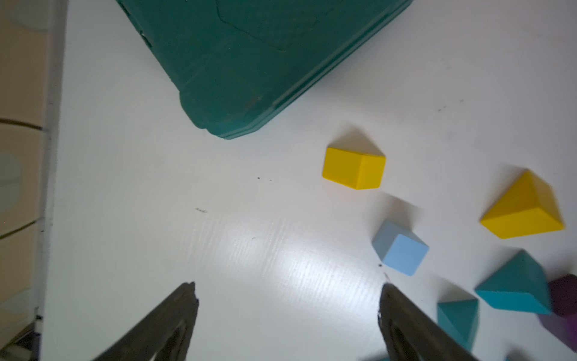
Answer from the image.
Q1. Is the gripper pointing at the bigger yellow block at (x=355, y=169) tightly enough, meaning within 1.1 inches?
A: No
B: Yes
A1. A

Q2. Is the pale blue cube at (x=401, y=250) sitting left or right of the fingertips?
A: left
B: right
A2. B

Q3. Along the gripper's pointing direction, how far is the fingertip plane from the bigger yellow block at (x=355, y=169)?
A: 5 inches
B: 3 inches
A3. B

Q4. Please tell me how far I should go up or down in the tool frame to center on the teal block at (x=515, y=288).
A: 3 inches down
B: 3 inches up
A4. A

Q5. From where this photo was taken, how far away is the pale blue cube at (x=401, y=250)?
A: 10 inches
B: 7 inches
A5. B

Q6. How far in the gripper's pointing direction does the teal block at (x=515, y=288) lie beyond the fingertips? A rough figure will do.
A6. 2 inches

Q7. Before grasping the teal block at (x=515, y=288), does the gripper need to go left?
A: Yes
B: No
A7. B

